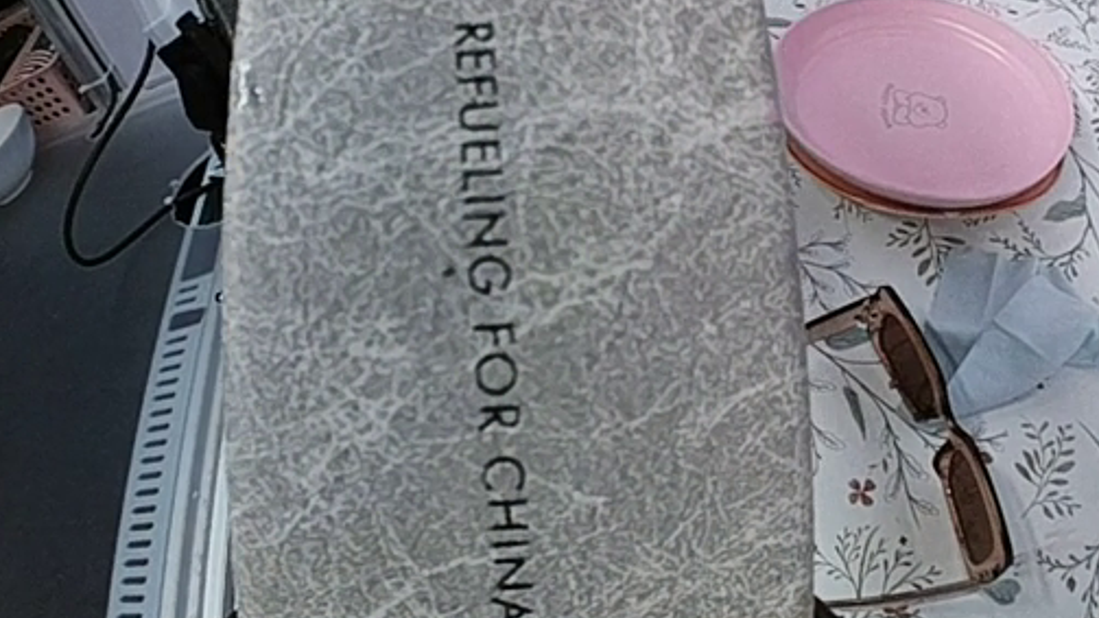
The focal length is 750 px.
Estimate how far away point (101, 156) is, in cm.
64.2
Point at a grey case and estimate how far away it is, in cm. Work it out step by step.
Pixel: (510, 291)
Opposite edges: (226, 273), (794, 267)
Span in pixels = √((794 - 226)² + (273 - 267)²) = 568 px
Real span ≈ 6.1 cm
Distance from the camera = focal length · real span / span in pixels = 750 · 6.1 / 568 = 8.1 cm
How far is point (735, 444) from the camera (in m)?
0.074
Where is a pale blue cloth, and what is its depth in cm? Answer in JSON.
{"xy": [1012, 339], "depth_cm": 30.9}
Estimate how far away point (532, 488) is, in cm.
7.3
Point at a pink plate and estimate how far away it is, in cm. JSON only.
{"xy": [925, 103], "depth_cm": 42.0}
